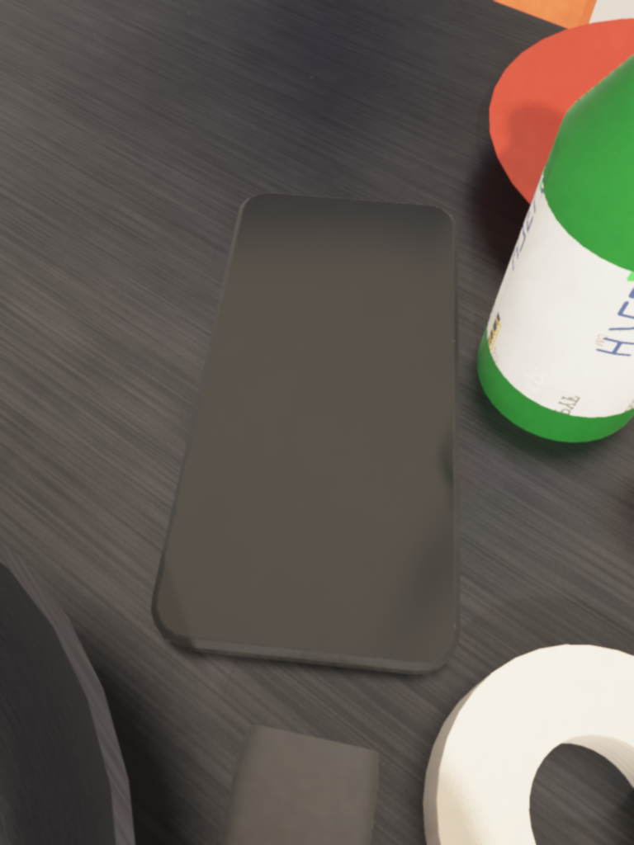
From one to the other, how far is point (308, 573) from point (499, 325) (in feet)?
0.29

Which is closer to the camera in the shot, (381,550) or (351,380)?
(381,550)

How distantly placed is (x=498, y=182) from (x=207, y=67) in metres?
0.14

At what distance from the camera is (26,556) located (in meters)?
0.18

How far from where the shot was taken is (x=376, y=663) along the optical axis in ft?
0.54

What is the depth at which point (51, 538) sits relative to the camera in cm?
18.5

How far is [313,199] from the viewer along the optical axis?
0.24 m

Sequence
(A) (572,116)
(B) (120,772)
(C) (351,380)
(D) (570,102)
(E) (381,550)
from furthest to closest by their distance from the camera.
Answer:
(D) (570,102) → (C) (351,380) → (E) (381,550) → (A) (572,116) → (B) (120,772)

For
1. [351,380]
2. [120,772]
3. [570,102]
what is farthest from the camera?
[570,102]

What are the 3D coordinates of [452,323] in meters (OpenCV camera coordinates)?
(0.043, -0.032, 0.215)

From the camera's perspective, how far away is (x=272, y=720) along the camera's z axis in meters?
0.16

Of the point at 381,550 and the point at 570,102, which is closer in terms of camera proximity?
the point at 381,550

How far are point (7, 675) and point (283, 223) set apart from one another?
0.535 feet

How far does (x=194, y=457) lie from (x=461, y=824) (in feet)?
0.36

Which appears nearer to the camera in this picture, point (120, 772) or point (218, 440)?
point (120, 772)

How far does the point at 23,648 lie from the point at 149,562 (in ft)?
0.15

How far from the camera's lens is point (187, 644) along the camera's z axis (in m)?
0.17

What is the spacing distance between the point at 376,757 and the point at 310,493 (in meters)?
0.07

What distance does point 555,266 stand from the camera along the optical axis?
156 millimetres

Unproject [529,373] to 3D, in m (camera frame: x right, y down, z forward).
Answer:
(0.058, -0.014, 0.186)

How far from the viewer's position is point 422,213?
0.24m

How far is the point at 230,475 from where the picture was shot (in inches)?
7.34

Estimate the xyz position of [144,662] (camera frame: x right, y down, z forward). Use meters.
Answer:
(-0.043, 0.060, 0.169)
